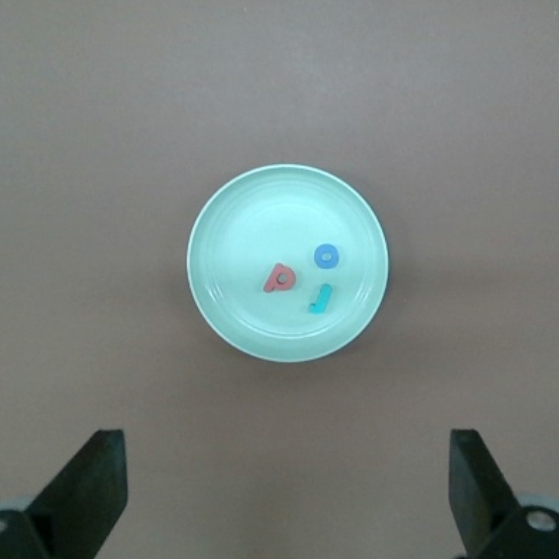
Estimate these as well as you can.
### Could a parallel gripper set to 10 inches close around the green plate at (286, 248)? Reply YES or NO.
YES

